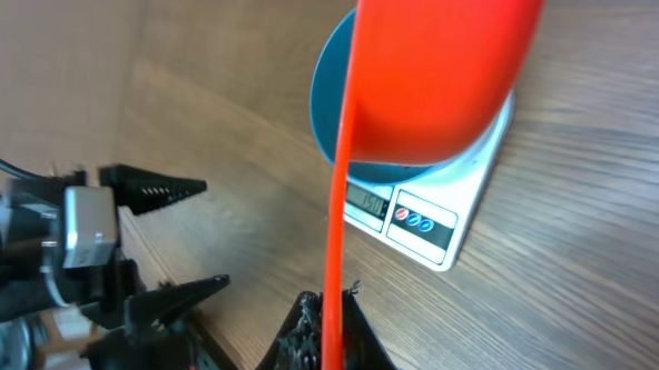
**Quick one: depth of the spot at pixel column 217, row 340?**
Approx. 23.1 inches

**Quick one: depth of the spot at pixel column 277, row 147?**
Approx. 20.8 inches

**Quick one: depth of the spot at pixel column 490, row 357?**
Approx. 12.9 inches

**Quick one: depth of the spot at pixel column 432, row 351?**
Approx. 14.2 inches

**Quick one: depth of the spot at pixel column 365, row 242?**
Approx. 16.6 inches

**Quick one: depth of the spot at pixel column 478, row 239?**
Approx. 13.4 inches

